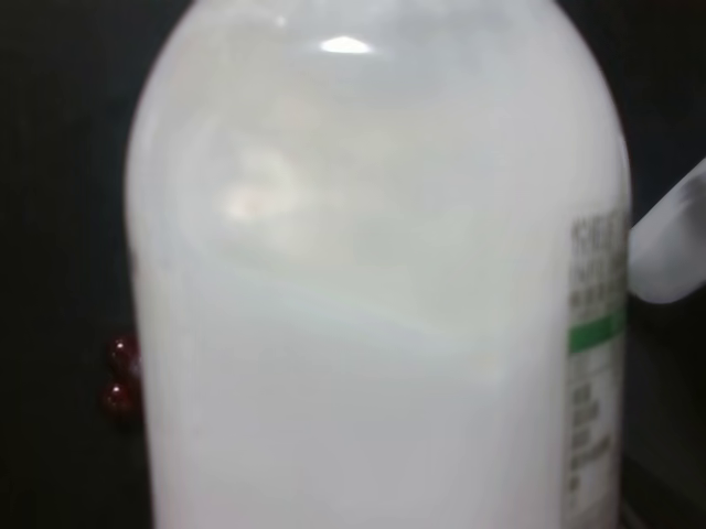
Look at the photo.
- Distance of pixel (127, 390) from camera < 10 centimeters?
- no
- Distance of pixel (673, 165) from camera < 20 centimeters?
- no
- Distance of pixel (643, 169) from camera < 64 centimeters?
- yes
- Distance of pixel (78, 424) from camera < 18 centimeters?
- no
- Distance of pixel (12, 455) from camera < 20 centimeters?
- no
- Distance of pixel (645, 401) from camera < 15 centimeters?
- no
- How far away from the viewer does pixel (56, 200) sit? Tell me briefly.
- Looking through the camera, pixel (56, 200) is about 33.1 centimeters away.
